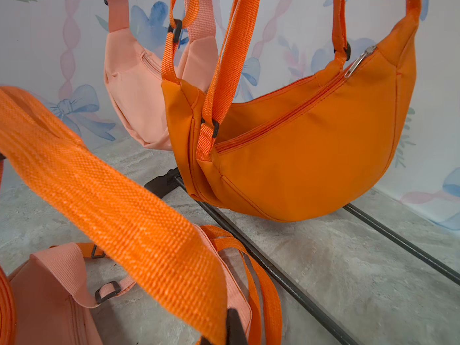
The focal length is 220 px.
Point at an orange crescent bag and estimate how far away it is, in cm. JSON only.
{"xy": [279, 157], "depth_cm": 29.2}
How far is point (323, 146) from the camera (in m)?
0.286
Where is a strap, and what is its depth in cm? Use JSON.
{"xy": [150, 240], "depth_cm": 7.7}
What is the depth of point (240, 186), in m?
0.295
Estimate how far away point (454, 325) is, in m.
0.305
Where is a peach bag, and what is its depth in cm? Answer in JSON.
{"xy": [133, 66], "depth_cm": 39.9}
